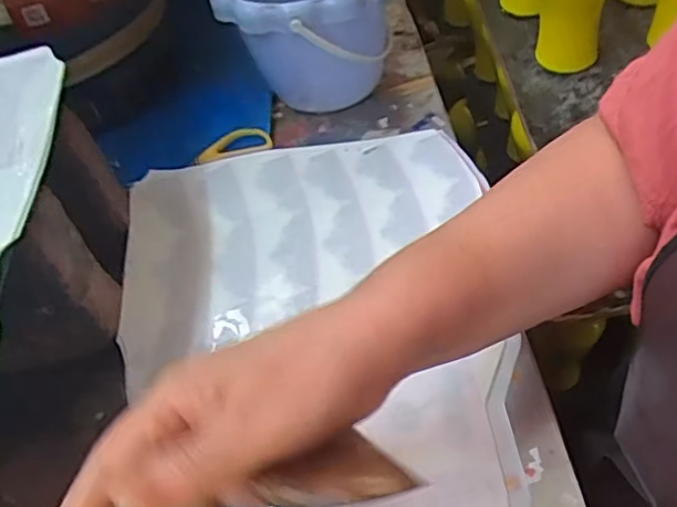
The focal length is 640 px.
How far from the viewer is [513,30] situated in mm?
823

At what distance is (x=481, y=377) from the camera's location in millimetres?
390

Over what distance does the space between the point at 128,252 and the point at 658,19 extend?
23.52 inches

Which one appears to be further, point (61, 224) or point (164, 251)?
point (164, 251)

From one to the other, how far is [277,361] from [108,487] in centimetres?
7.3

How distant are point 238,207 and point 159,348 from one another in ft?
0.46

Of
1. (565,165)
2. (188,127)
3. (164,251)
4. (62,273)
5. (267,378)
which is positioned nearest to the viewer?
(267,378)

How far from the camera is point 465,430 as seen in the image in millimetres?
374

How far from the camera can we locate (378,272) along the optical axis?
0.966 feet

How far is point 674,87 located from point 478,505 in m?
0.24

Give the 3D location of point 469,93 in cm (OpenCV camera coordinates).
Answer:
(25.1, -29.7, 122.8)

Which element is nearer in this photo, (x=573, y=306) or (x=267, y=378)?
(x=267, y=378)

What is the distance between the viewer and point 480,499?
1.120ft

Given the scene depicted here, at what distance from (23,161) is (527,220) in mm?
285

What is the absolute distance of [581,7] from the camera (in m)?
0.68

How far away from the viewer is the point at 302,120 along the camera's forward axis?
0.62 m

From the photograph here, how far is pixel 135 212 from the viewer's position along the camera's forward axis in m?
0.54

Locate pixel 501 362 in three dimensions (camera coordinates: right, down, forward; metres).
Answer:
(0.103, 0.069, 0.387)

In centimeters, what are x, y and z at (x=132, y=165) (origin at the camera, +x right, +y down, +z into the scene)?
(-17.7, -7.4, 61.6)

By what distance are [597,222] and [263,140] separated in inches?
13.30

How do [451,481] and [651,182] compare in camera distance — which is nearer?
[651,182]

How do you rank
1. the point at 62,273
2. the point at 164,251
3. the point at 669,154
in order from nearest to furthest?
1. the point at 669,154
2. the point at 62,273
3. the point at 164,251

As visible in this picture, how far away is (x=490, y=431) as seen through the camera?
0.37 m
